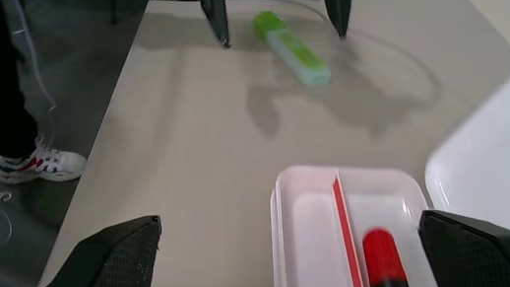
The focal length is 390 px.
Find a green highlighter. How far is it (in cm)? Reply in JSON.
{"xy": [290, 46], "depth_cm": 34.3}
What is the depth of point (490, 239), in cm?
7.5
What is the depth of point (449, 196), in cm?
23.5
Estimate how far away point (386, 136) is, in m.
0.296
